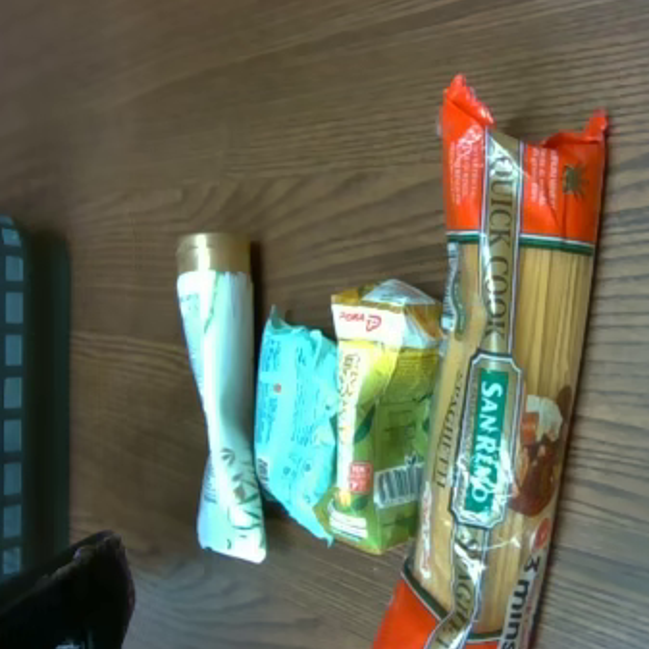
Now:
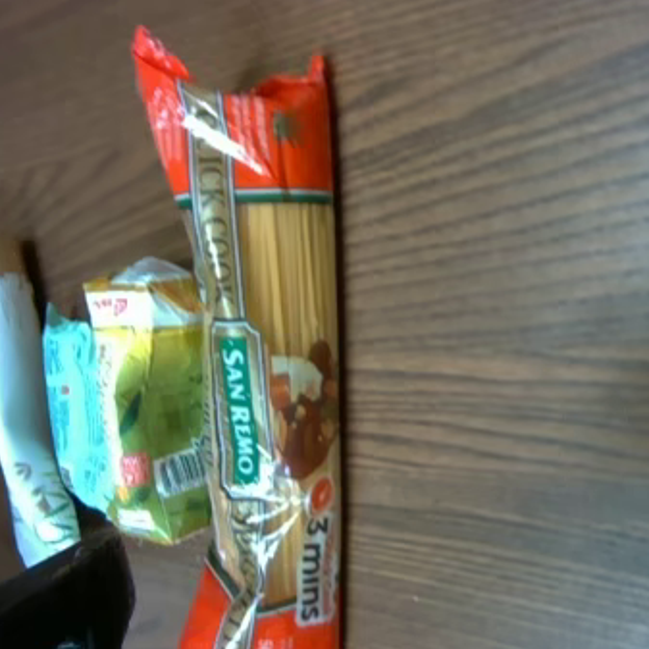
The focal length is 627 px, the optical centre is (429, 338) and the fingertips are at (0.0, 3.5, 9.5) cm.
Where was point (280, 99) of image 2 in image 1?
[568, 153]
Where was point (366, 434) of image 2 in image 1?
[587, 481]
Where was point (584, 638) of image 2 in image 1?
out of view
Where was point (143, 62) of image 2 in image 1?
[455, 107]
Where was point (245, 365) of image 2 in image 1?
[502, 399]
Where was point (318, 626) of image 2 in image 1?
out of view
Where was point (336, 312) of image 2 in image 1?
[579, 359]
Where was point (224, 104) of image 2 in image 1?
[524, 154]
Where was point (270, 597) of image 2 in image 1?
[481, 626]
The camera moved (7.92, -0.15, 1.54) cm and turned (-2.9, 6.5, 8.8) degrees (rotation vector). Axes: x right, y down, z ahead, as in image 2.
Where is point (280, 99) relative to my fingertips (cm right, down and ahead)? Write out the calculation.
Match in image 1: (568, 153)
Lens distortion: small
With the camera's turn undone = (568, 153) rotated by (2.9, -6.5, -8.8) degrees = (465, 107)
Disparity in x = 465 - 280 = 185 px
Pixels from centre = 465 - 429 = 36 px
Depth = (focal length × move right - pixels from centre × move ahead) / disparity = (627 × 7.92 - 36 × 1.54) / 185 = (4965.84 - 55.44) / 185 = 4910.4 / 185 = 26.5 cm
Right of the camera = (x - centre x) × depth / focal length = (280 - 429) × 26.5 / 627 = -6.3 cm
Down from the camera = (y - centre y) × depth / focal length = (99 - 338) × 26.5 / 627 = -10.1 cm
Offset = (right, down, depth) - fingertips = (-6.3, -10.1, 26.5) - (0.0, 3.5, 9.5) = (-6.3, -13.6, 17.0) cm
Between the fingers? no
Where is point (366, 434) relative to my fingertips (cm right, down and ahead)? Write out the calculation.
Match in image 1: (587, 481)
Lens distortion: small
With the camera's turn undone = (587, 481) rotated by (2.9, -6.5, -8.8) degrees = (529, 426)
Disparity in x = 529 - 366 = 163 px
Pixels from centre = 529 - 429 = 100 px
Depth = (focal length × move right - pixels from centre × move ahead) / disparity = (627 × 7.92 - 100 × 1.54) / 163 = (4965.84 - 154) / 163 = 4811.84 / 163 = 29.5 cm
Right of the camera = (x - centre x) × depth / focal length = (366 - 429) × 29.5 / 627 = -3.0 cm
Down from the camera = (y - centre y) × depth / focal length = (434 - 338) × 29.5 / 627 = 4.5 cm
Offset = (right, down, depth) - fingertips = (-3.0, 4.5, 29.5) - (0.0, 3.5, 9.5) = (-3.0, 1.0, 20.0) cm
Between the fingers? no
